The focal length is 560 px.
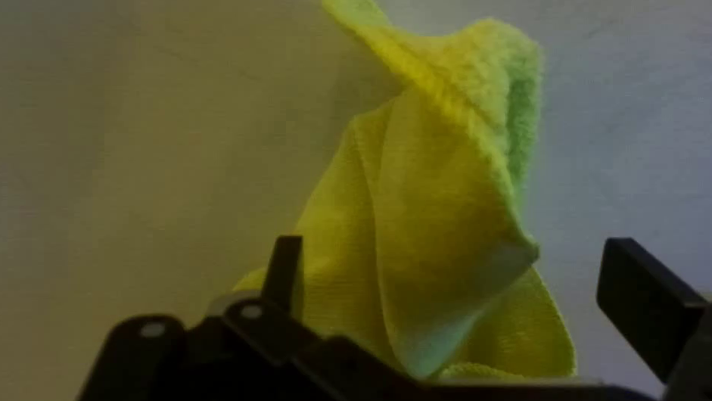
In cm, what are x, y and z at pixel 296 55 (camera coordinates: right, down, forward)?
(-2.3, -5.6, 21.2)

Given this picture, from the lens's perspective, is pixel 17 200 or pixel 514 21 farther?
pixel 17 200

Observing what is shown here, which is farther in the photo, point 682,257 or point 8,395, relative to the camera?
point 8,395

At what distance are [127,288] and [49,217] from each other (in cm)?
4.5

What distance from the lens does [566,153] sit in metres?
0.22

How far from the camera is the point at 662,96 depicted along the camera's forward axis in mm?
210

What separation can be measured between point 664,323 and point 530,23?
120 millimetres

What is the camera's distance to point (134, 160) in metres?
0.23

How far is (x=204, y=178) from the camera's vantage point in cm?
23.0

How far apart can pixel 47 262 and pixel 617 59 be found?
252mm

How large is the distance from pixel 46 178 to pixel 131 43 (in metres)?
0.07

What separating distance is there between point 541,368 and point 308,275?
86 millimetres

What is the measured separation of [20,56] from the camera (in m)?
0.22

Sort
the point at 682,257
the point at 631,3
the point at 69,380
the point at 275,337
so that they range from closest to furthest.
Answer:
1. the point at 275,337
2. the point at 631,3
3. the point at 682,257
4. the point at 69,380

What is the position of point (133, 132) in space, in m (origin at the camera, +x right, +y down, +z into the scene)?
(-0.091, -0.028, 0.225)

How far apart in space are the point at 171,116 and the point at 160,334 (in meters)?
0.14

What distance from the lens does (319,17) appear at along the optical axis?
8.15 inches

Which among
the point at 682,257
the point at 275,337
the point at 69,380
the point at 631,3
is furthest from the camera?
the point at 69,380

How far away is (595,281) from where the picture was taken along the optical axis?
23.6 centimetres

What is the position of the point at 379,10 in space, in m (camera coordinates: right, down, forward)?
(0.009, -0.070, 0.203)

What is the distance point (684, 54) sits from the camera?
0.20 metres

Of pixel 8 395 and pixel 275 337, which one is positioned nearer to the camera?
pixel 275 337

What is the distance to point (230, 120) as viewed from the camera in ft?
0.73
